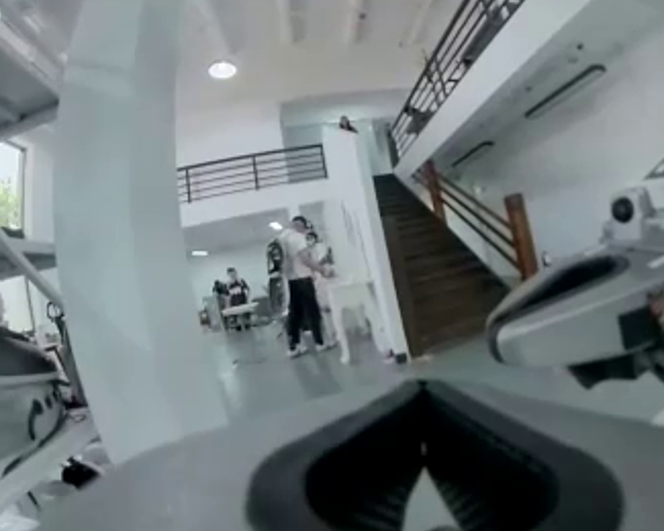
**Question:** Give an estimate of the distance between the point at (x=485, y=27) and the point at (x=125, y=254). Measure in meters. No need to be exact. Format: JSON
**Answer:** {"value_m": 3.8}

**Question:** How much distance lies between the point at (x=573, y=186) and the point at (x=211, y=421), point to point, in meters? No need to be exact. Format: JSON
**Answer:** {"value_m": 4.2}

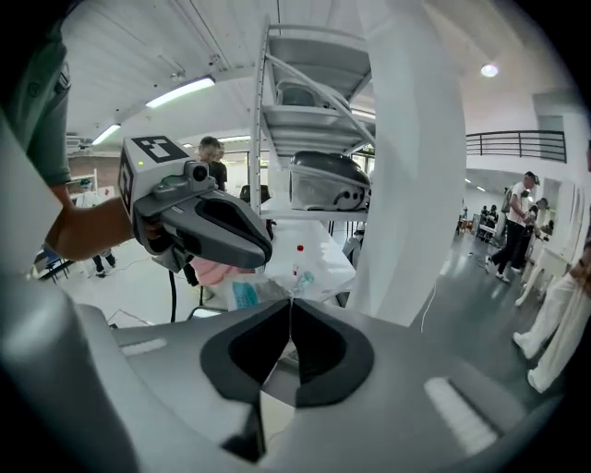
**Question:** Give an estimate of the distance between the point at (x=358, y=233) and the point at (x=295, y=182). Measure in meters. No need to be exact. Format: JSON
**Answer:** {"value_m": 1.0}

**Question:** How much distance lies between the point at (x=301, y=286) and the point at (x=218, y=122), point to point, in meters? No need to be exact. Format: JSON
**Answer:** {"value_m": 4.3}

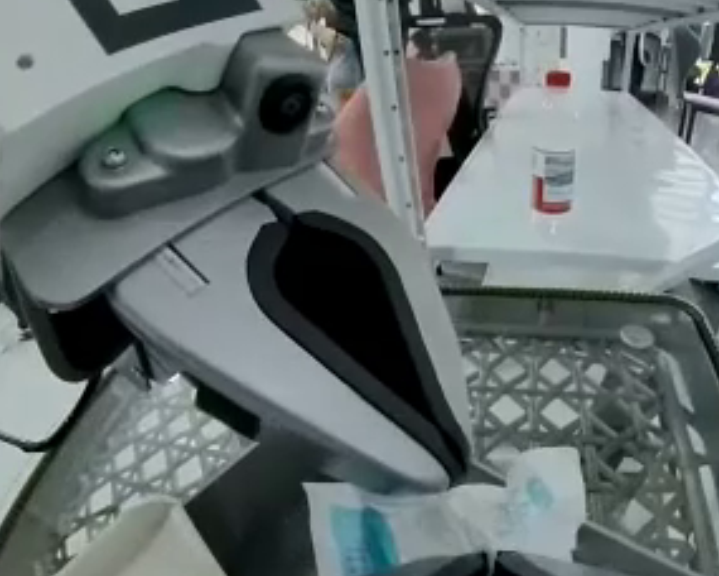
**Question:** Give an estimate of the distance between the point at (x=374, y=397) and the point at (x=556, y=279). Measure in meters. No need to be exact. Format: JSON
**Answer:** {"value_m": 0.5}

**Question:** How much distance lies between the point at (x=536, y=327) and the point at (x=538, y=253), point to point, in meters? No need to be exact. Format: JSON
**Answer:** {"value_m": 0.2}

